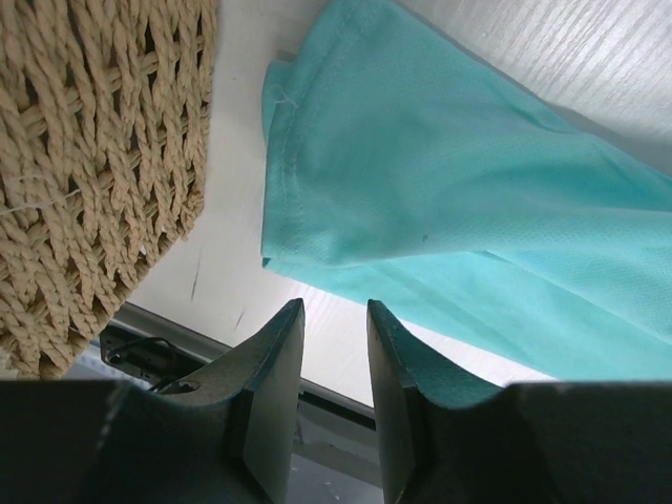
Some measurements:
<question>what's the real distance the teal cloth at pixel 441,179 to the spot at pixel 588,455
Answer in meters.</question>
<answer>roughly 0.165 m</answer>
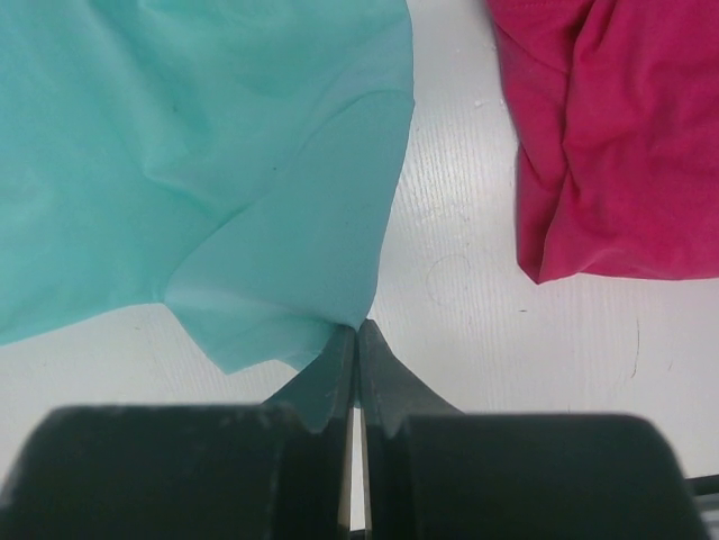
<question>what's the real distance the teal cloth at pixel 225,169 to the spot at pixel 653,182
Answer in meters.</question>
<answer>roughly 0.265 m</answer>
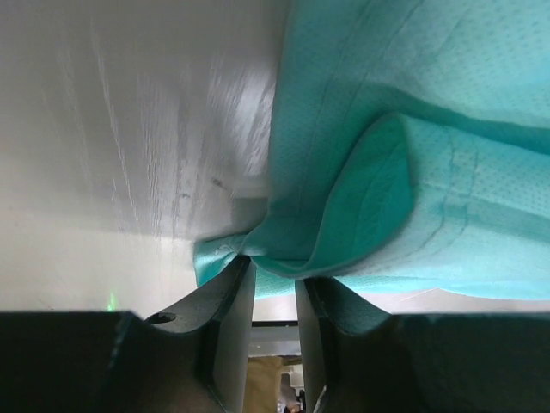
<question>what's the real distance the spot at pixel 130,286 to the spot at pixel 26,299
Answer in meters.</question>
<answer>roughly 0.075 m</answer>
